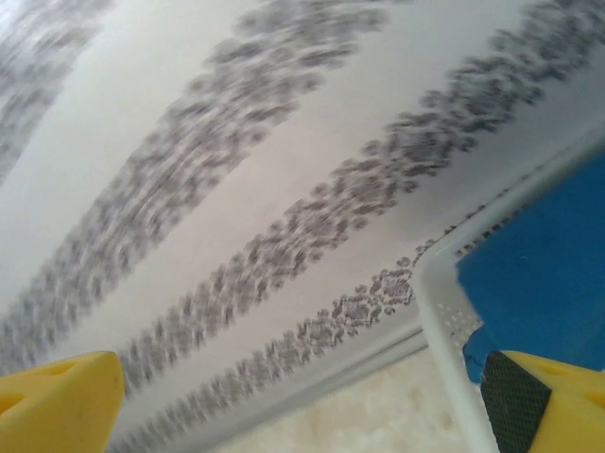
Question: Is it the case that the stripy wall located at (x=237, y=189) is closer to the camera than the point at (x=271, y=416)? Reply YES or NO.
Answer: YES

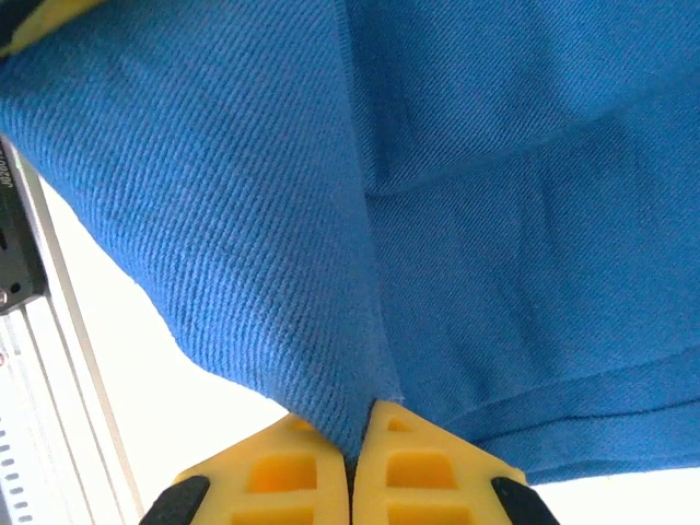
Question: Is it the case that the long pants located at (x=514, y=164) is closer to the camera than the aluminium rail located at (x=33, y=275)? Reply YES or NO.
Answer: YES

